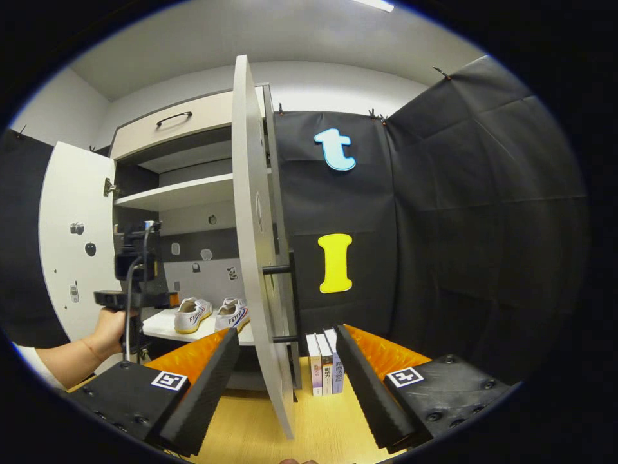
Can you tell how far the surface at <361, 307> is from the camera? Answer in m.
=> It's 1.013 m away.
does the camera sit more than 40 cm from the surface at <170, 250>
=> Yes.
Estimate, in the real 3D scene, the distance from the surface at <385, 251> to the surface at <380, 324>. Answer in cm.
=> Roughly 47.8 cm.
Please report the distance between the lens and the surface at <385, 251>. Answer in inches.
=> It's about 40.7 in away.
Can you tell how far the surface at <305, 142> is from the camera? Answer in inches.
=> It's 39.4 in away.
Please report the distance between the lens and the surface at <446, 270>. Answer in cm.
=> 75.2 cm or so.
